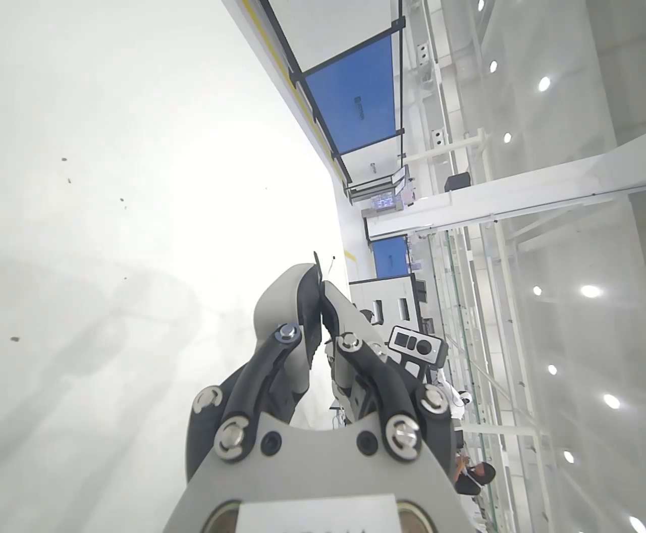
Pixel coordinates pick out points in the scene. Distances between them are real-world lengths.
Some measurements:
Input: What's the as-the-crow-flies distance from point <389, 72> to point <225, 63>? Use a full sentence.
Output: Taking depth into account, point <389, 72> and point <225, 63> are 213.2 centimetres apart.
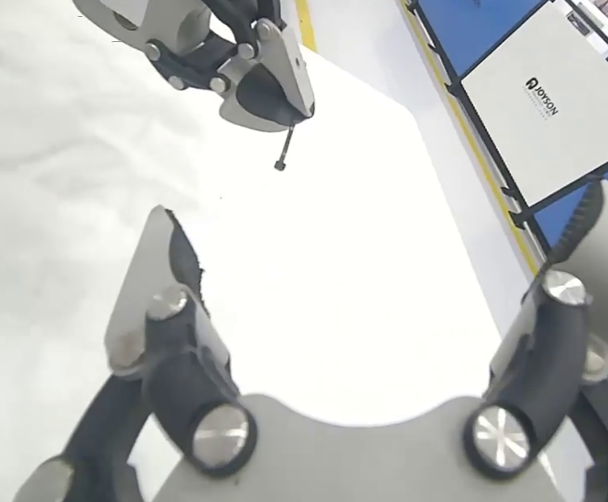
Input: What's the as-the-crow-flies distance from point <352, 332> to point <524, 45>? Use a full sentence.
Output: Taking depth into account, point <352, 332> and point <524, 45> are 248.5 centimetres apart.
